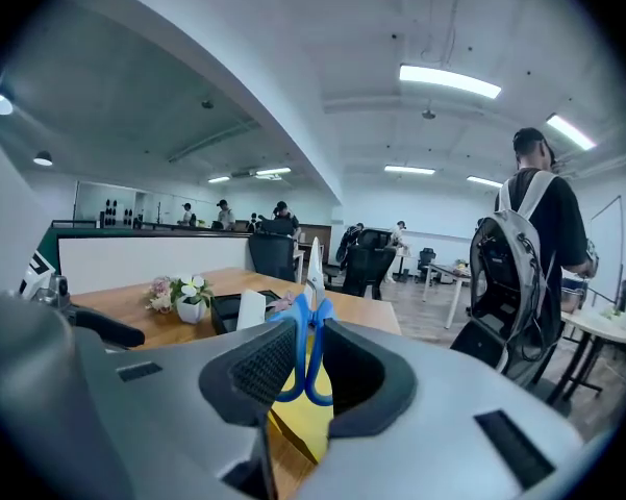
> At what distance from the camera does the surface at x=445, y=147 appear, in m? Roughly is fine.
2.6 meters
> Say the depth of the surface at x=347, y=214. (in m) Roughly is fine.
4.7 meters
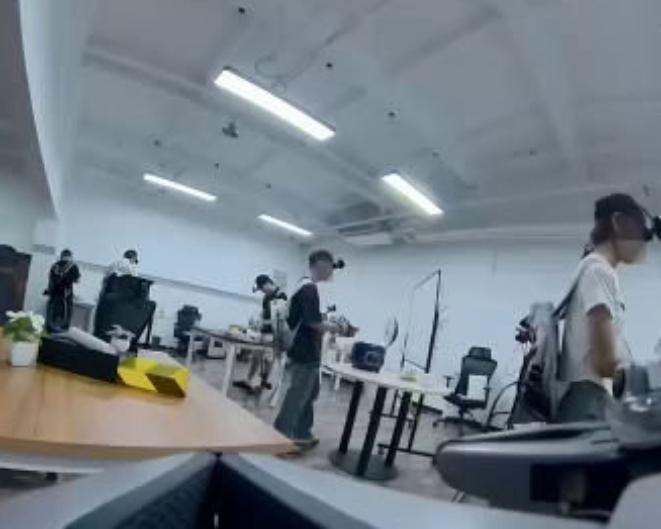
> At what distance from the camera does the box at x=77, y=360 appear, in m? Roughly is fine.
0.6 meters
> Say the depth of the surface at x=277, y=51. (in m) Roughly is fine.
2.8 meters
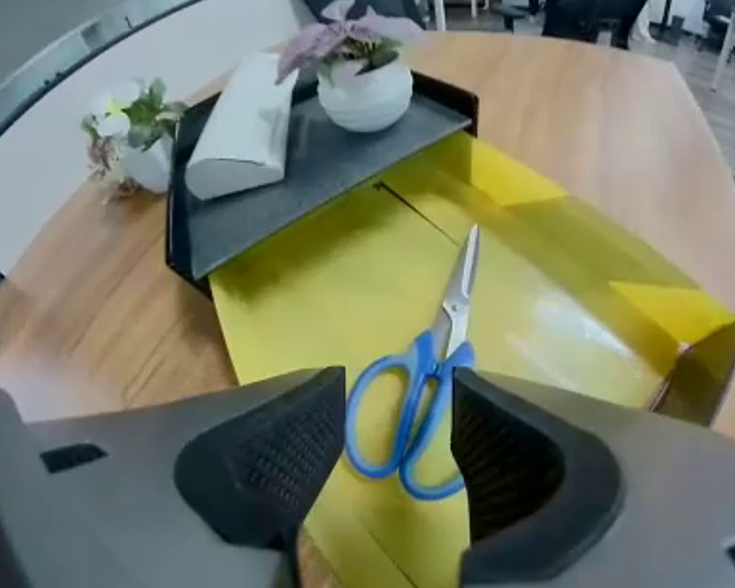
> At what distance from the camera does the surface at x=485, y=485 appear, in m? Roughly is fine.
0.1 meters
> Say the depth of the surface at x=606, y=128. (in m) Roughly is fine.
0.2 meters
